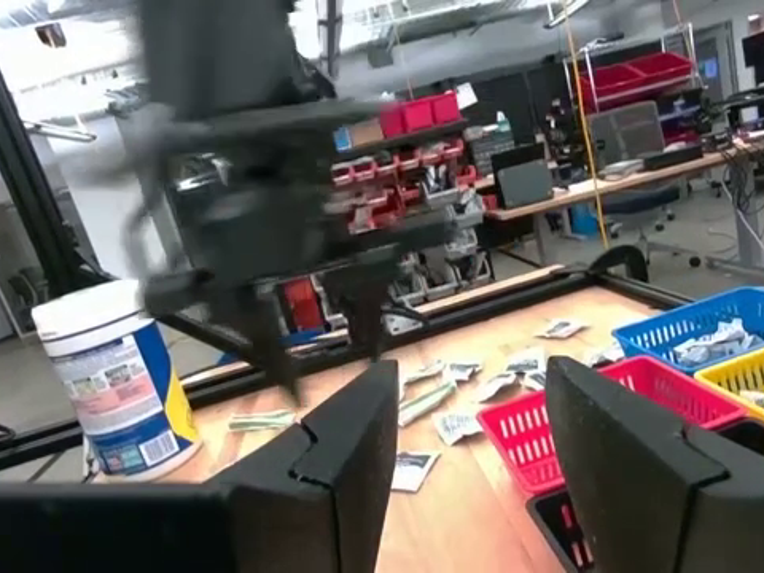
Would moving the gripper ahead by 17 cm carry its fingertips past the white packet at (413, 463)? No
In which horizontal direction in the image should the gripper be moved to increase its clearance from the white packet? Right
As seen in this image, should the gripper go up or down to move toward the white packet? Down
